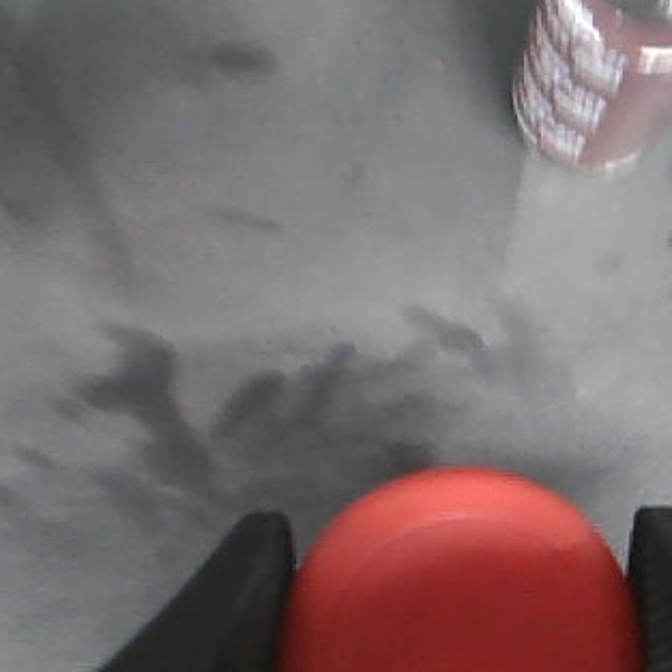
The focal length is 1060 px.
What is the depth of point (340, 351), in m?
0.214
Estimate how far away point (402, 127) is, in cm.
22.5
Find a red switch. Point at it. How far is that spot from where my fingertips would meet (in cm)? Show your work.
Where the fingertips would meet: pixel (467, 585), depth ≈ 12.0 cm
Red switch: pixel (458, 664), depth ≈ 9.2 cm
Ahead = object depth − fingertip depth = 9.2 − 12.0 = -2.8 cm
Right of the fingertips ≈ -0.1 cm
Down from the fingertips ≈ 0.0 cm
Total distance = √(ahead² + right² + down²) = √((-2.8)² + (-0.1)² + 0.0²) = 2.8 cm
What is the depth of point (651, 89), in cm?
17.9
